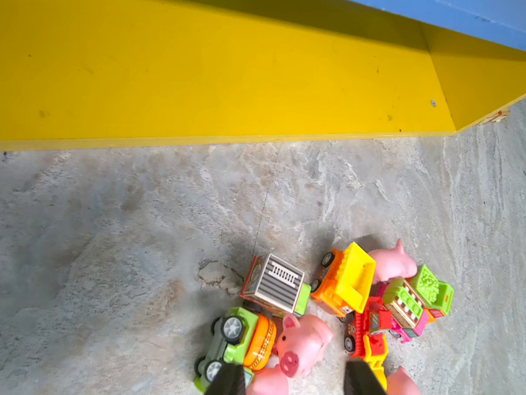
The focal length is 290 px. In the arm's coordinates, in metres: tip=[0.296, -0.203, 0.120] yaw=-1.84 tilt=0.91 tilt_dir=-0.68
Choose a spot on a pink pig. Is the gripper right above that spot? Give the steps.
Pink pig: pixel (304, 340)
Where the gripper would land: (221, 352)
Offset right in the picture ≈ 0.048 m
Offset up in the picture ≈ 0.005 m
Picture right, in the arm's axes = (cos(yaw), sin(yaw)) = (cos(-1.84), sin(-1.84)) = (-0.266, -0.964)
Picture up, in the arm's axes = (-sin(yaw), cos(yaw)) = (0.964, -0.266)
Move = offset right * picture right + offset up * picture up = 0.048 * (-0.266, -0.964) + 0.005 * (0.964, -0.266) = (-0.008, -0.048) m
Target = tip + move = (0.296, -0.203) + (-0.008, -0.048) = (0.288, -0.251) m
Length of the move = sqrt((-0.008)^2 + (-0.048)^2) = 0.049 m
Lined up (within 0.02 m)? 0.049 >= 0.02, so no
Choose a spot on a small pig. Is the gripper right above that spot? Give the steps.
Small pig: pixel (394, 263)
Where the gripper would land: (221, 352)
Offset right in the picture ≈ 0.135 m
Offset up in the picture ≈ 0.058 m
Picture right, in the arm's axes = (cos(yaw), sin(yaw)) = (cos(-1.84), sin(-1.84)) = (-0.266, -0.964)
Picture up, in the arm's axes = (-sin(yaw), cos(yaw)) = (0.964, -0.266)
Move = offset right * picture right + offset up * picture up = 0.135 * (-0.266, -0.964) + 0.058 * (0.964, -0.266) = (0.020, -0.146) m
Target = tip + move = (0.296, -0.203) + (0.020, -0.146) = (0.316, -0.349) m
Length of the move = sqrt(0.020^2 + (-0.146)^2) = 0.147 m
Lined up (within 0.02 m)? 0.147 >= 0.02, so no
